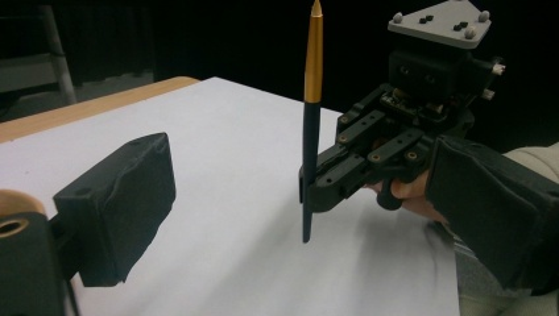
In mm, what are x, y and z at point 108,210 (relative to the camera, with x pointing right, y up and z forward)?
(-37, -12, 62)

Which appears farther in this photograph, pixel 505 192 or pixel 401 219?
pixel 401 219

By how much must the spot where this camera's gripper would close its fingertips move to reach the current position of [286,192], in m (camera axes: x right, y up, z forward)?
(-0.001, -0.034, 0.216)

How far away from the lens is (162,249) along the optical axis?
24.0 cm

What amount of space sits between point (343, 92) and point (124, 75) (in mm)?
2001

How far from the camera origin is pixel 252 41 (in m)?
1.081

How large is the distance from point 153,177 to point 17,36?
83.14 inches

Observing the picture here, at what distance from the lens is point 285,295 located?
0.219 metres

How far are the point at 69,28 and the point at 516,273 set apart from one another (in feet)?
7.941

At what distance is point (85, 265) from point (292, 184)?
28.7cm

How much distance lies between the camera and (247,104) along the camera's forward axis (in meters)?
0.542

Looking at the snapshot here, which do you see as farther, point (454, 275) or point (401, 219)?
point (401, 219)

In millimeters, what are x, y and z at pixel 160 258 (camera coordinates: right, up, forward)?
(-96, -83, 232)

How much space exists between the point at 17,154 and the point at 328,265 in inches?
14.19

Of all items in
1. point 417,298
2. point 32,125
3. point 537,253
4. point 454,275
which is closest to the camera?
point 537,253

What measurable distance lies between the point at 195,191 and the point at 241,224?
2.70 inches

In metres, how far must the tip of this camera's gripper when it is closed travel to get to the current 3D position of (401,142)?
0.102

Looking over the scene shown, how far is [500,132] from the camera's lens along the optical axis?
2.608 feet

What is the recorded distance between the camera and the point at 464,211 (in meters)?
0.076

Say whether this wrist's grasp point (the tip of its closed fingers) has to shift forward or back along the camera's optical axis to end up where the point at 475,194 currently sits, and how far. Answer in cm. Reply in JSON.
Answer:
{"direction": "back", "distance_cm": 4.0}

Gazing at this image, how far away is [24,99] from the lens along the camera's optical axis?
5.724 feet

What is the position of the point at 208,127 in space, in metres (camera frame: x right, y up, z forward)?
(-0.108, 0.047, 0.445)

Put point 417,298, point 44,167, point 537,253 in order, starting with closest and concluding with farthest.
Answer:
1. point 537,253
2. point 417,298
3. point 44,167

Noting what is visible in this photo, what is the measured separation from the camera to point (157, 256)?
0.234 meters

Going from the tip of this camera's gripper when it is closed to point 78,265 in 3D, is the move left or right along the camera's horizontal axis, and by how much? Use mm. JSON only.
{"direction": "left", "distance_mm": 54}

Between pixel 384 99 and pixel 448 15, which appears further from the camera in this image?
pixel 384 99

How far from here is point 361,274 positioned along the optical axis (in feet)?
0.802
